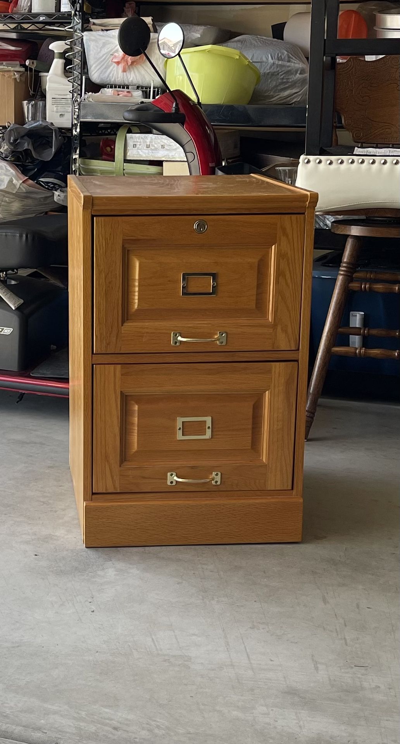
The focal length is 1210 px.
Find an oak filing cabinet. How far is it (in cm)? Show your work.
Location: (187, 357)
Opposite edges: (187, 541), (190, 178)
Apparent size = sqrt((190 - 187)^2 + (541 - 178)^2) = 363 px
Physical size: about 85.8 cm
Distance = focal length * physical size / apparent size = 1210 * 85.8 / 363 = 286.0 cm
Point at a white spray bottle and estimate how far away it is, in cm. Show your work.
Location: (59, 89)
Opposite edges: (57, 42), (59, 126)
Apparent size = sqrt((59 - 57)^2 + (126 - 42)^2) = 84 px
Physical size: about 30.0 cm
Distance = focal length * physical size / apparent size = 1210 * 30.0 / 84 = 432.1 cm
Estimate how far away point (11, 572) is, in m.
2.805
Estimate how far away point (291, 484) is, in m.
2.930
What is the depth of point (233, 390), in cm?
287.9
